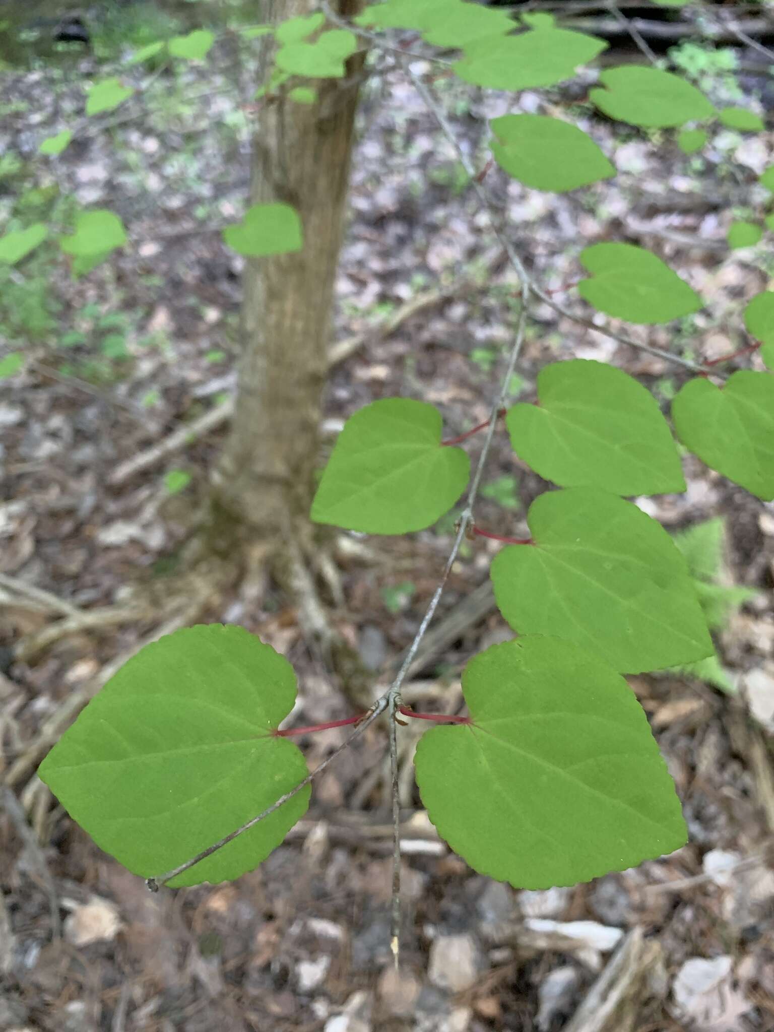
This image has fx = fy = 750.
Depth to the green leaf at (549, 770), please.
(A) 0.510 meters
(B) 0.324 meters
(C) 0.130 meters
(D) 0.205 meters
D
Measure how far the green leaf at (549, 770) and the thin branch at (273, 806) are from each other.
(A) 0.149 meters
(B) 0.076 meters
B
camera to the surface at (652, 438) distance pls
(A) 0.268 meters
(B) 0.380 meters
A
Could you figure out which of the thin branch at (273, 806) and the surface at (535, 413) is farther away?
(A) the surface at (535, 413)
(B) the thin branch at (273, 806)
A
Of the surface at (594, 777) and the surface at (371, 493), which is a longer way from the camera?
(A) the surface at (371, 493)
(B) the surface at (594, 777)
A
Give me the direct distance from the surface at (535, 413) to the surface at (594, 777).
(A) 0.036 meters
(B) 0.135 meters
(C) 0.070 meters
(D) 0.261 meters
B
